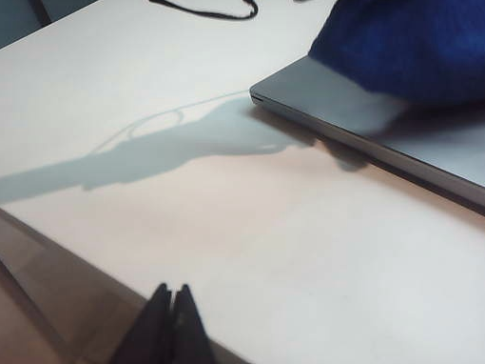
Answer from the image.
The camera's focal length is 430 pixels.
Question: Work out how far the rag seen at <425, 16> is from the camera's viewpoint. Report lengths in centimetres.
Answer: 27.1 cm

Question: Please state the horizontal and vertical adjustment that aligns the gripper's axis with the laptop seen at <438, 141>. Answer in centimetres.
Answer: 15.6 cm right, 7.7 cm down

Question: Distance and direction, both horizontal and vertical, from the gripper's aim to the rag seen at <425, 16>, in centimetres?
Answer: 13.6 cm right, 0.2 cm up

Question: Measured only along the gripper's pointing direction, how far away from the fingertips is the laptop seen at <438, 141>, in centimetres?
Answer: 18.9 cm

